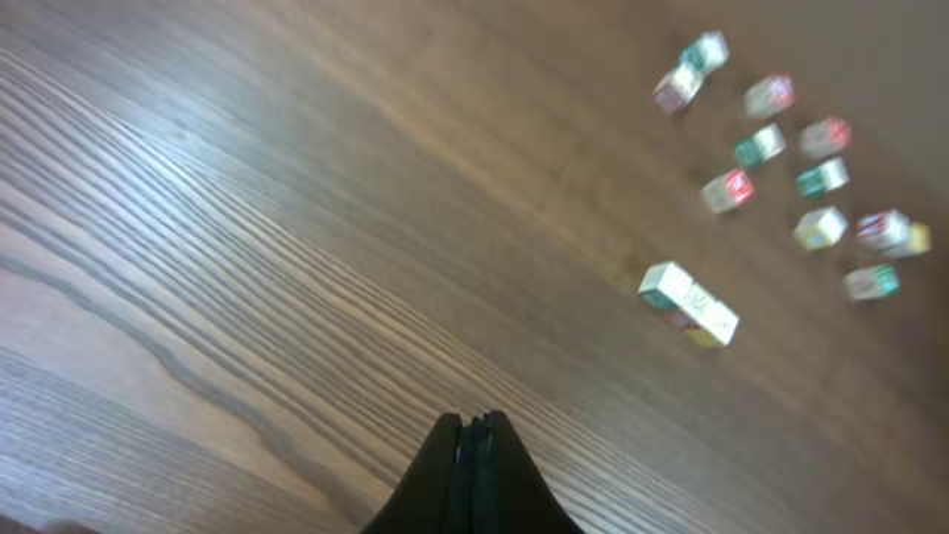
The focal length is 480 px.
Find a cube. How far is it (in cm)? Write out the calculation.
Location: (819, 232)
Endpoints: (806, 213), (834, 242)
Apparent size = √((834 − 806)² + (242 − 213)²) = 40 px
Real size ≈ 4.1 cm
Distance = focal length × real size ÷ apparent size = 480 × 4.1 ÷ 40 = 49.2 cm
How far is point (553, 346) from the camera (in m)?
0.399
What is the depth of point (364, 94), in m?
0.385
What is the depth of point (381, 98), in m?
0.389
